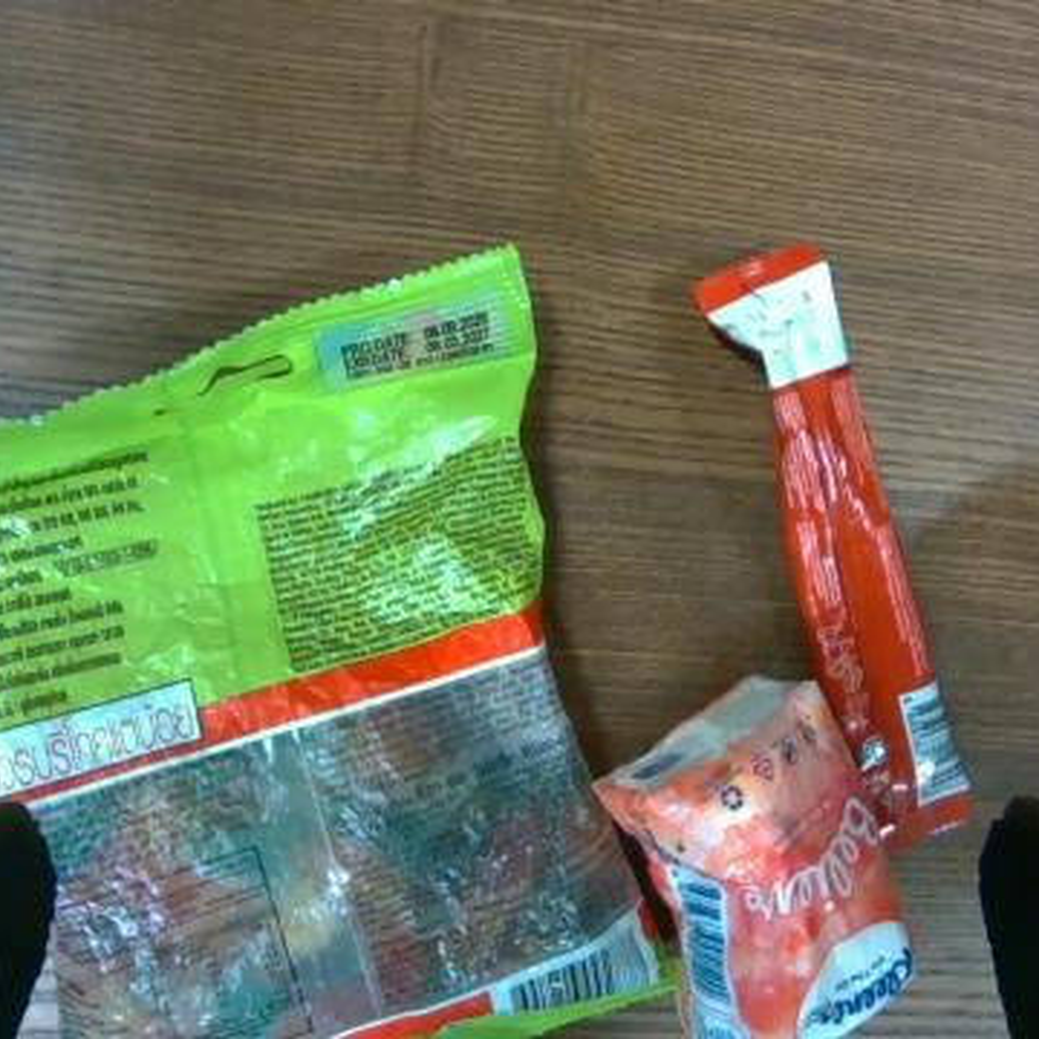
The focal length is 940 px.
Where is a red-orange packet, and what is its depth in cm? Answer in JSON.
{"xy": [766, 298], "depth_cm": 22.1}
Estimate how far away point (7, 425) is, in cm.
18.2
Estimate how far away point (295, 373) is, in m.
0.191
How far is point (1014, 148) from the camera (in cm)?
24.8
